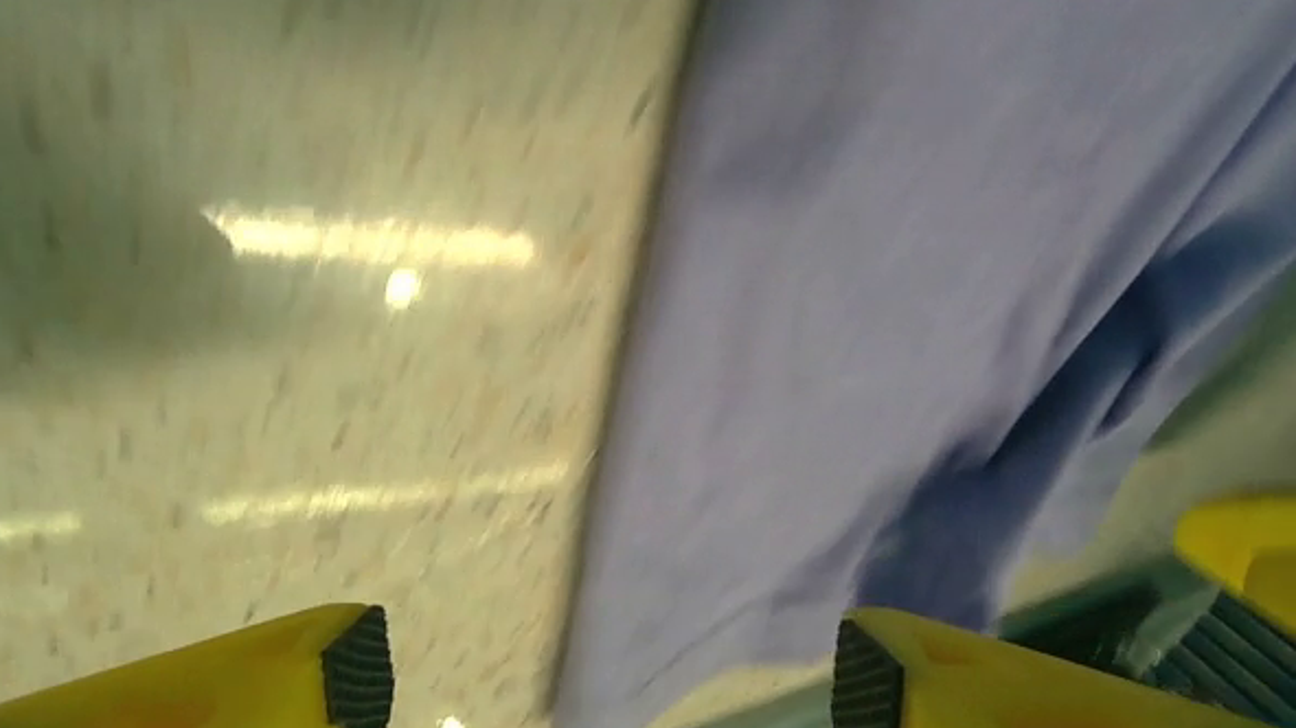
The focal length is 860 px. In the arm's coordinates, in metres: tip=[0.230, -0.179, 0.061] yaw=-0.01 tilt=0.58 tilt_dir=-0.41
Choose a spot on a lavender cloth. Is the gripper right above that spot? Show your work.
Lavender cloth: at (976, 209)
Going straight down, the gripper lands at: (427, 374)
Error right in the image ≈ 0.117 m
Error up in the image ≈ -0.006 m (measured in the arm's xy plane; from this camera angle, the point appears above the landing spot)
Image right, in the arm's axes = (cos(yaw), sin(yaw)) = (cos(-0.01), sin(-0.01)) = (1.000, -0.010)
Image up, in the arm's axes = (-sin(yaw), cos(yaw)) = (0.010, 1.000)
Move = error right · image right + error up · image up = 0.117 · (1.000, -0.010) + (-0.006) · (0.010, 1.000) = (0.117, -0.007) m
Goal = tip + move = (0.230, -0.179) + (0.117, -0.007) = (0.347, -0.186) m
Length of the move = √(0.117² + (-0.007)²) = 0.117 m
Lined up (within 0.02 m)? 0.117 ≥ 0.02, so no
